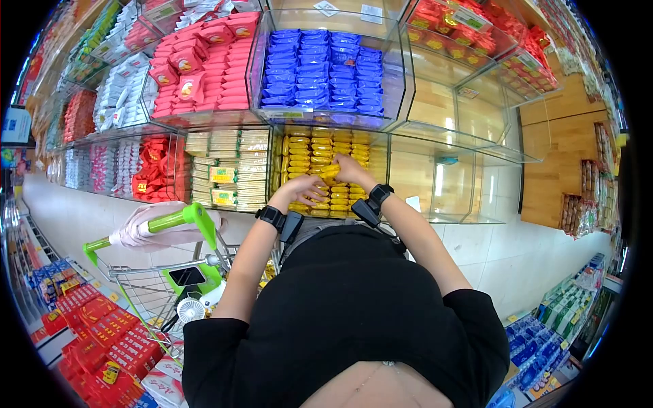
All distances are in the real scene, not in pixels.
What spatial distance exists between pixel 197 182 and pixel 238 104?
0.337 m

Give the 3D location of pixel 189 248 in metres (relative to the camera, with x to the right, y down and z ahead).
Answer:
(-1.043, 0.449, 1.456)

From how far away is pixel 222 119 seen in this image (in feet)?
1.702

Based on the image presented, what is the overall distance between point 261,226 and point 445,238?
1384mm

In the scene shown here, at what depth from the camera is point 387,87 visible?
0.460 m

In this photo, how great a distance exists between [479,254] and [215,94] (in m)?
1.920

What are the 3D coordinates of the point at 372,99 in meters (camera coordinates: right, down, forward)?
(0.138, -0.235, 0.467)

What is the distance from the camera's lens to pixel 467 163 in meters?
0.737

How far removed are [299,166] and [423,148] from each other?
0.485m

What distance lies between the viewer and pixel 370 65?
1.490ft

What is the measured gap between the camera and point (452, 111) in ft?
1.850

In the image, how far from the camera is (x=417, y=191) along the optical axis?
29.40 inches

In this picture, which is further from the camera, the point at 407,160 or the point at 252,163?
the point at 407,160

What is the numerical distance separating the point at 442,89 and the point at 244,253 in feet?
2.504

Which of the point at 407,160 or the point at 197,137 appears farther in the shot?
the point at 407,160

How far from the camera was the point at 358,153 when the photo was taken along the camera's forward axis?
2.205ft

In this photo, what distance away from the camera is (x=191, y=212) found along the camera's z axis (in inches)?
12.33

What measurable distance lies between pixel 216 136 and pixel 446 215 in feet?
2.860

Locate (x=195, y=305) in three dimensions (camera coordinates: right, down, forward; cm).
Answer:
(-35.4, 32.7, 47.1)

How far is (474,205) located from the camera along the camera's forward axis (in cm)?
72.2
